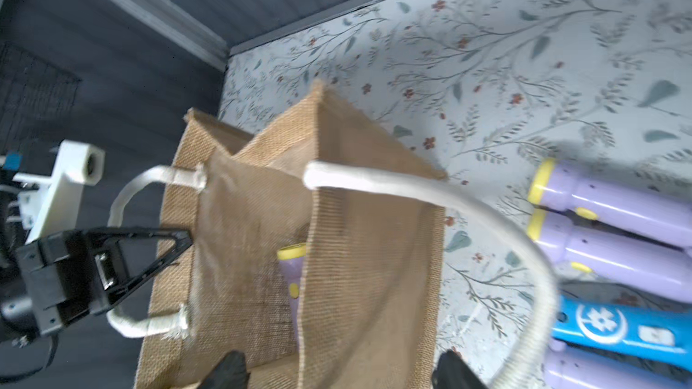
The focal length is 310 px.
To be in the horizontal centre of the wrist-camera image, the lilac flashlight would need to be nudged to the left.
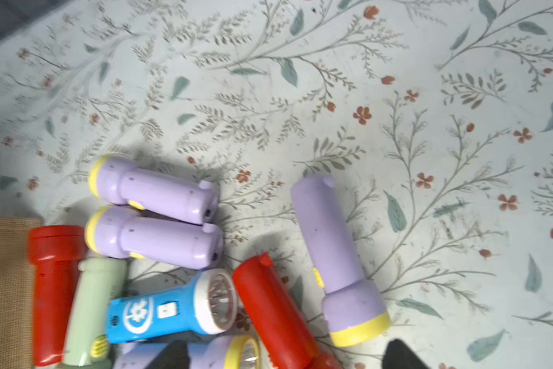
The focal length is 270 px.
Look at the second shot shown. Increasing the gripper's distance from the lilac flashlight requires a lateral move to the right.
